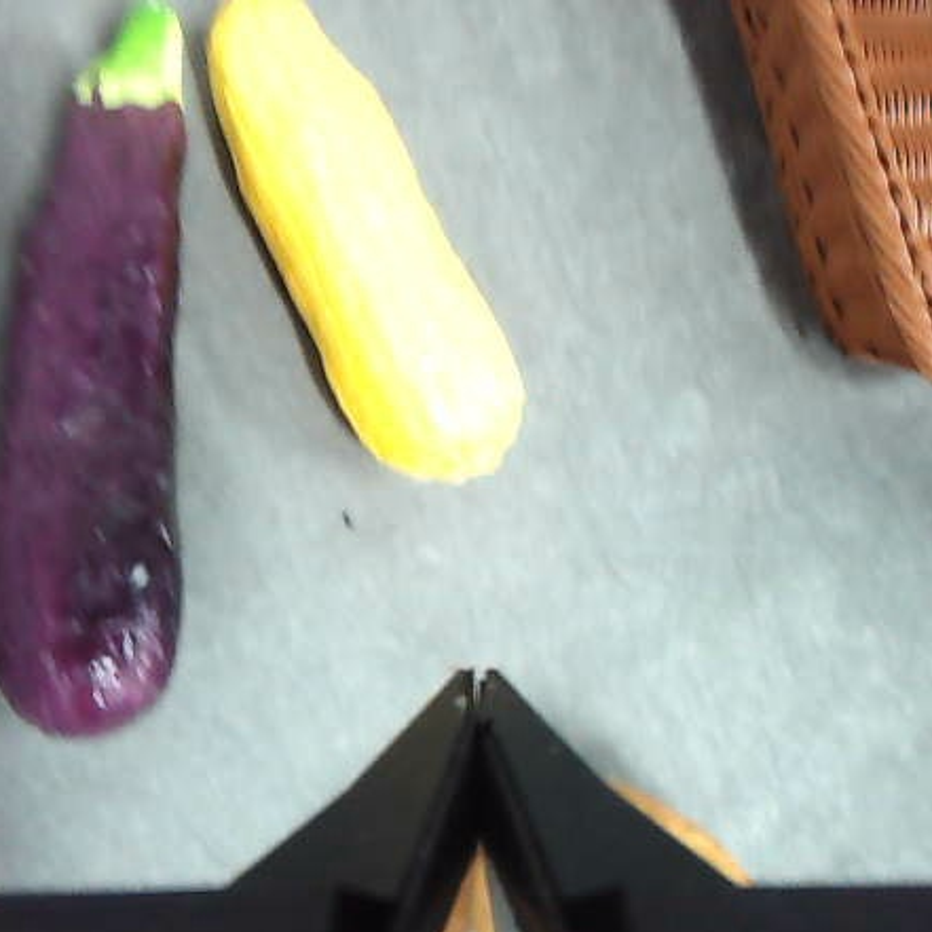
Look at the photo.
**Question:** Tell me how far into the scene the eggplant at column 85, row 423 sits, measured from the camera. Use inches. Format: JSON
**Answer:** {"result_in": 8.1}

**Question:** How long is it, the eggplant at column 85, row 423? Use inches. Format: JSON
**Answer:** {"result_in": 6.0}

